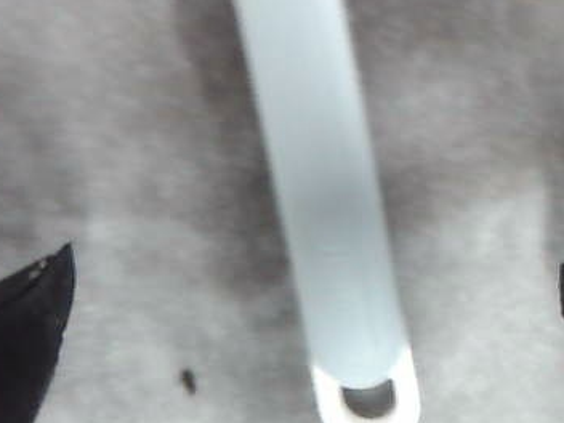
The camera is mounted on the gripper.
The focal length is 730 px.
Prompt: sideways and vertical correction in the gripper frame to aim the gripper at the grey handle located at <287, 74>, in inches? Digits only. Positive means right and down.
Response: [-0.2, -1.3]

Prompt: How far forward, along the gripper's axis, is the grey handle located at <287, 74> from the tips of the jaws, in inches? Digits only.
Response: 0.4

